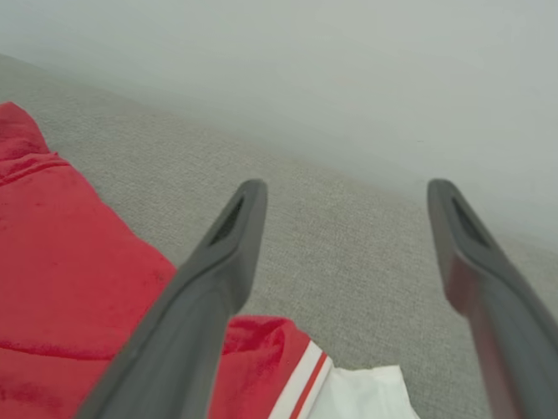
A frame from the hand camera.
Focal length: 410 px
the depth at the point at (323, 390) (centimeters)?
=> Close to 24.6 centimeters.
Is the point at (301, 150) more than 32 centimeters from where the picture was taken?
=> yes
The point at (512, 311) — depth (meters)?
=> About 0.067 meters from the camera.
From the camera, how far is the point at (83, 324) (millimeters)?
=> Its depth is about 260 millimeters.
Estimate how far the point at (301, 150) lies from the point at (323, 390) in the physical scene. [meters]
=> Roughly 0.457 meters.
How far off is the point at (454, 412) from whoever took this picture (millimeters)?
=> The point at (454, 412) sits about 247 millimeters away.
